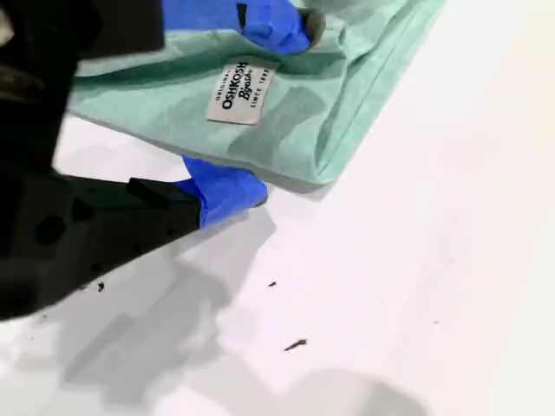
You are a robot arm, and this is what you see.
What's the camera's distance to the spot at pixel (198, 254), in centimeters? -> ~9.8 centimeters
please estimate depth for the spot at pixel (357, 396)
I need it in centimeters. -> ~7.5 centimeters
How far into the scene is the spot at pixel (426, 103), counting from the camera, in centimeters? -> ~8.9 centimeters
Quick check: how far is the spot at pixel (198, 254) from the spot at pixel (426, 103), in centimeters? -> ~7.4 centimeters
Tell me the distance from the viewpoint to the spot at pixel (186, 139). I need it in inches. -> ~3.7 inches
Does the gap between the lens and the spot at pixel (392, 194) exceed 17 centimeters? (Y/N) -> N
